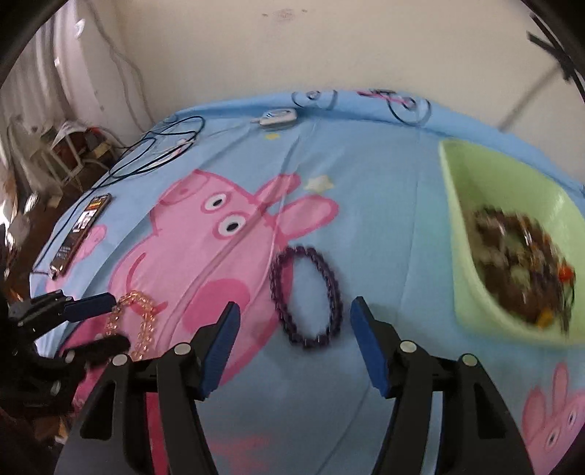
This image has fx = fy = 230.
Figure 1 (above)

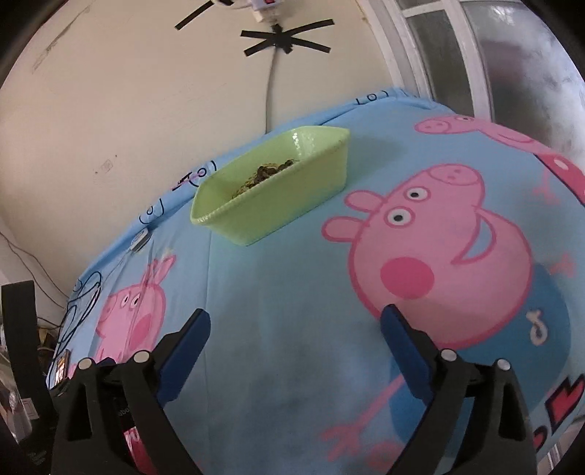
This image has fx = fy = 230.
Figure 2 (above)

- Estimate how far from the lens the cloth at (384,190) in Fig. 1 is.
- 0.187 m
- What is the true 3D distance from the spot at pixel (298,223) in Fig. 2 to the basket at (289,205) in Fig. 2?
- 0.021 m
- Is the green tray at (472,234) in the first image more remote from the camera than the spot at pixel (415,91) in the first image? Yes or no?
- No
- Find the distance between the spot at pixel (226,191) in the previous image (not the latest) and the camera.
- 0.222 m
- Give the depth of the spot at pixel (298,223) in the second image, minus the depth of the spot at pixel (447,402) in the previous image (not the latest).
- 0.161 m
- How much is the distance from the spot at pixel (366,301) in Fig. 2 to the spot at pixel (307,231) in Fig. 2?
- 0.091 m
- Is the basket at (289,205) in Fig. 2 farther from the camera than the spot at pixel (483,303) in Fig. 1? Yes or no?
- Yes
